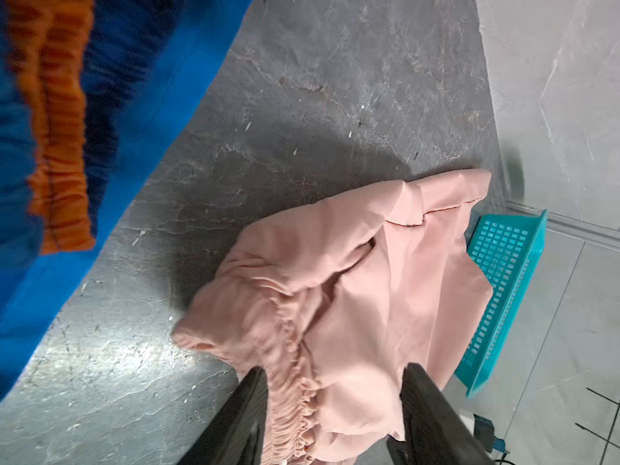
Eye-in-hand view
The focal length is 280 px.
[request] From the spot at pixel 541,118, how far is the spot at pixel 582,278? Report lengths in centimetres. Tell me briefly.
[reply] Close to 46.6 centimeters.
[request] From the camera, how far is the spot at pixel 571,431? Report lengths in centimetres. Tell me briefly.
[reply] Maybe 59.8 centimeters.
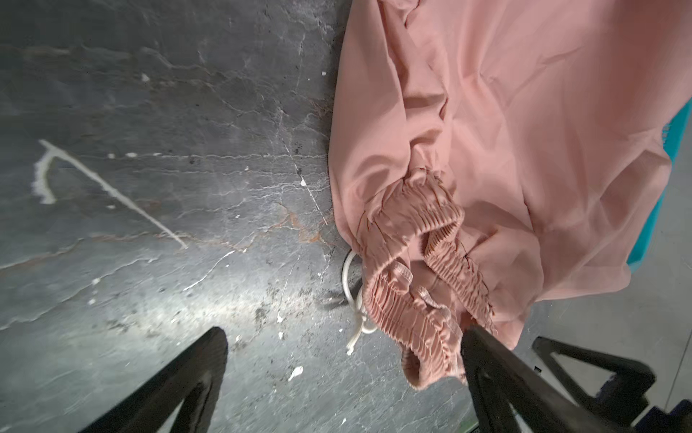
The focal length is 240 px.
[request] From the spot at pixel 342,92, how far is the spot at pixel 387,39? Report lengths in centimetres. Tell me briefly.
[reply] Close to 4.4 centimeters.
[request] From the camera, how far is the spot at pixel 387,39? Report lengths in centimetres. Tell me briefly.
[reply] Maybe 15.6 centimeters.
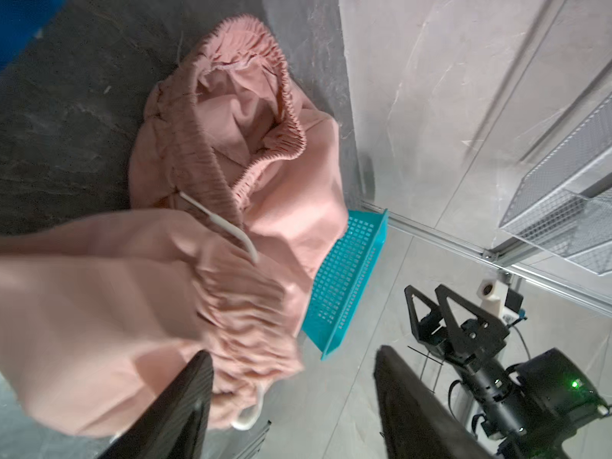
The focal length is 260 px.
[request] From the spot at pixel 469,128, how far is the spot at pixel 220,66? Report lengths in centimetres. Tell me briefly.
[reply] Close to 40.3 centimeters.
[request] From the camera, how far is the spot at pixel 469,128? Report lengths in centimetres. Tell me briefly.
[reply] Maybe 42.1 centimeters.
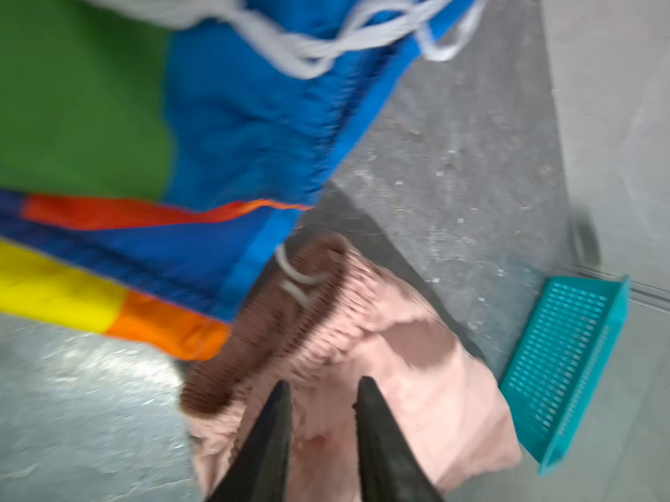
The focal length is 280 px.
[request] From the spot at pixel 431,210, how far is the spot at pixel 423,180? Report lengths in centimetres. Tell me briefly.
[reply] Close to 3.4 centimeters.
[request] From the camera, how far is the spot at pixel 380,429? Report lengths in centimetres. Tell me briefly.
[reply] Maybe 7.5 centimeters.
